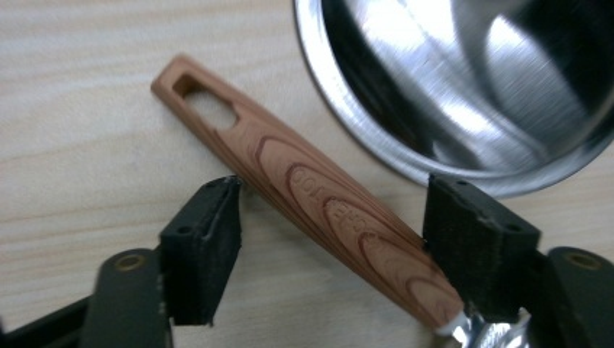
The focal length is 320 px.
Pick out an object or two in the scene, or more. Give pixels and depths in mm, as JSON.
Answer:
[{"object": "wooden handle", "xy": [304, 196], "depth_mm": 99}]

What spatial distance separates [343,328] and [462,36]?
119mm

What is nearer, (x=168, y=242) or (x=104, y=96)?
(x=168, y=242)

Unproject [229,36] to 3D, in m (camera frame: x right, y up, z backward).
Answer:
(-0.028, 0.049, -0.111)

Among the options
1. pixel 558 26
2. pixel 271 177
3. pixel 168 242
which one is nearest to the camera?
pixel 168 242

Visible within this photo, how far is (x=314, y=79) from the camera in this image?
0.114 meters

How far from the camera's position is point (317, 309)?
118 mm

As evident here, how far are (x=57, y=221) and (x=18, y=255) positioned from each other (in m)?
0.016

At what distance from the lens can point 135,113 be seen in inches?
4.24

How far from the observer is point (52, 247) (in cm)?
10.5

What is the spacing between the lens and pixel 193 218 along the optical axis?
2.70 inches

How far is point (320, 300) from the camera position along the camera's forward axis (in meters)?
0.118

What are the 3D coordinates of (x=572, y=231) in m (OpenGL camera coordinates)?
(0.111, -0.024, -0.131)

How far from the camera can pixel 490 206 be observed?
7.3cm

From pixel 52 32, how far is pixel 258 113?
0.242 ft

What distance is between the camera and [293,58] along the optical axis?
0.114 metres

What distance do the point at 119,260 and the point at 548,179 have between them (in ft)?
0.492

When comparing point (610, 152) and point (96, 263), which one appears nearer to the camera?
point (96, 263)
